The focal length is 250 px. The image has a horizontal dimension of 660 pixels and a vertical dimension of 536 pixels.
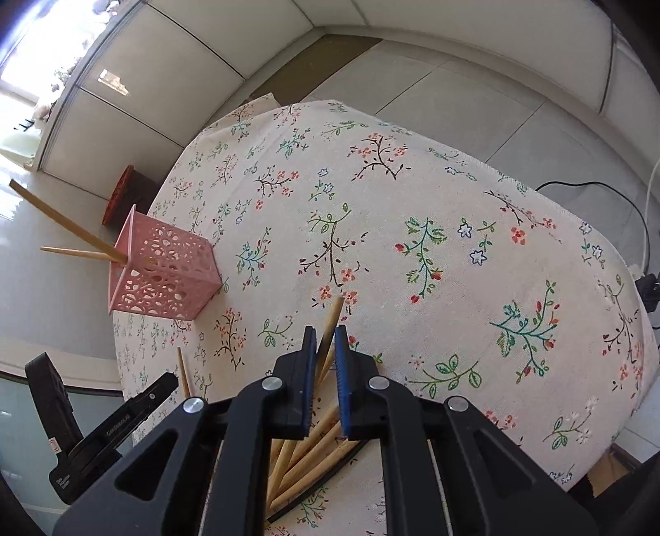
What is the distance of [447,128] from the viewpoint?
42.9cm

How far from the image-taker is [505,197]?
0.139 metres

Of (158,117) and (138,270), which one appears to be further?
(158,117)

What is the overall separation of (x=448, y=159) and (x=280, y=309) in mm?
177

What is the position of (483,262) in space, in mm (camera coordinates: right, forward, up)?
(92, 127, 6)

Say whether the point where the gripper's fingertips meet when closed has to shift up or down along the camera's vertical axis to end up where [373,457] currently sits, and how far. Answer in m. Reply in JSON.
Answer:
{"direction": "down", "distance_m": 0.081}

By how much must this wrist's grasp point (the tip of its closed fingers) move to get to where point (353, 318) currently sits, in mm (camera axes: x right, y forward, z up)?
(17, 33, 7)

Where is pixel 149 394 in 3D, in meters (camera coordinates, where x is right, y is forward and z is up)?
(-0.157, 0.167, -0.109)

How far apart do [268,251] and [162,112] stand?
102.1 centimetres

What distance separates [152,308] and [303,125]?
241mm

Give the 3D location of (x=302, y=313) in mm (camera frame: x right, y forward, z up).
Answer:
(-16, 182, -29)

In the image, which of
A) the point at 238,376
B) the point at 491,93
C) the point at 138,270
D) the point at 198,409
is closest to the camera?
the point at 198,409

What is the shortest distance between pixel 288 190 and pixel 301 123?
0.087 meters

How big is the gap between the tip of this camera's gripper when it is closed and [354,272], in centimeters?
5.7

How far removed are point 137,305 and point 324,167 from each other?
0.213 metres

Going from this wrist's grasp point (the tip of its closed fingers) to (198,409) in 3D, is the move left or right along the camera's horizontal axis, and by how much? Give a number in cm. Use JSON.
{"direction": "left", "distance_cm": 4.1}

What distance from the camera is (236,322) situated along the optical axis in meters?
0.215

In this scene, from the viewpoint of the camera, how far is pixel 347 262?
17.3cm

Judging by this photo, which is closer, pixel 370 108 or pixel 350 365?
pixel 350 365

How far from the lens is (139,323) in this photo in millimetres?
343

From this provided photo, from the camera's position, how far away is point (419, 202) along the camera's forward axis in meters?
0.156

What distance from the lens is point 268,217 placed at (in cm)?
22.6

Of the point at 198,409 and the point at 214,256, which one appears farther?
the point at 214,256

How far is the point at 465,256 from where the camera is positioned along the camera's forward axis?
0.134m

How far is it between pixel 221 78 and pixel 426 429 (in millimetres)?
1192

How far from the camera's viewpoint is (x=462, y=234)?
0.450 ft

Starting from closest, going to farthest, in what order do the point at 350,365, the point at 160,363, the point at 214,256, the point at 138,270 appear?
the point at 350,365, the point at 138,270, the point at 214,256, the point at 160,363
